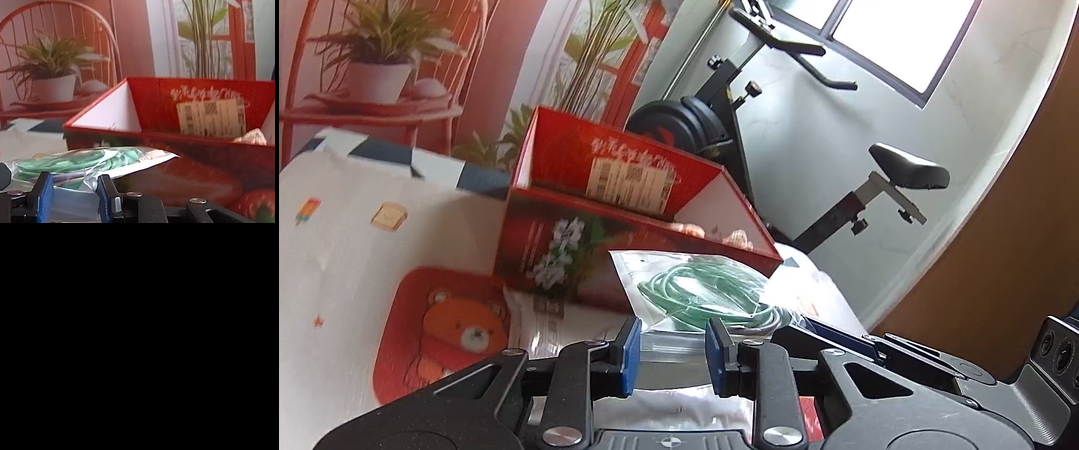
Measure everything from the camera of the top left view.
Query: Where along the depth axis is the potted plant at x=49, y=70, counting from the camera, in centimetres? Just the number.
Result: 89.8
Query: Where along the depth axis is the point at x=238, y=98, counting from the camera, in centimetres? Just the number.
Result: 50.9
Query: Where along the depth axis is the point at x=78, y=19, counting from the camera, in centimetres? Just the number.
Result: 85.6
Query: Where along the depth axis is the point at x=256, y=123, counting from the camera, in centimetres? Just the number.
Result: 51.0
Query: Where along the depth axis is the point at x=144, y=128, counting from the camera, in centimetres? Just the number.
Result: 60.9
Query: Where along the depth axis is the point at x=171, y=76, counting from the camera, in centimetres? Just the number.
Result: 97.4
